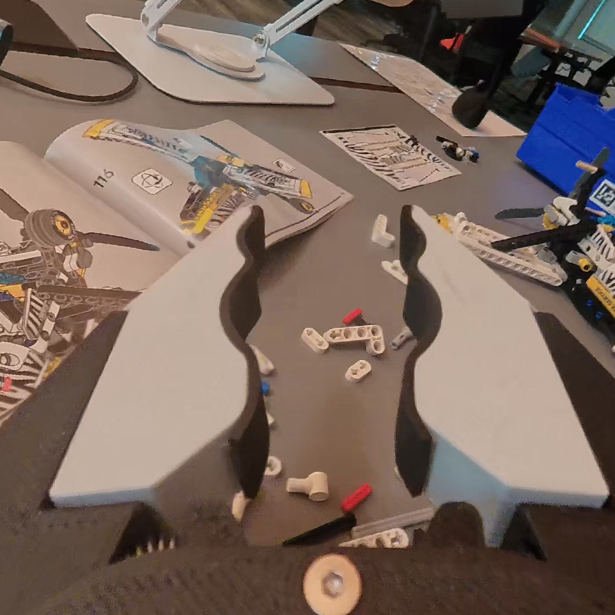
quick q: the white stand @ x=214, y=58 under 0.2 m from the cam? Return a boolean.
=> False
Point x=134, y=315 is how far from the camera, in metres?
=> 0.095 m
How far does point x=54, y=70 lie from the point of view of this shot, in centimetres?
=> 35.5 cm
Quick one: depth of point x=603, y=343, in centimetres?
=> 36.2 cm
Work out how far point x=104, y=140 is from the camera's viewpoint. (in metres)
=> 0.268 m
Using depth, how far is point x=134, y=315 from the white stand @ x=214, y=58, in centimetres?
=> 45.0 cm
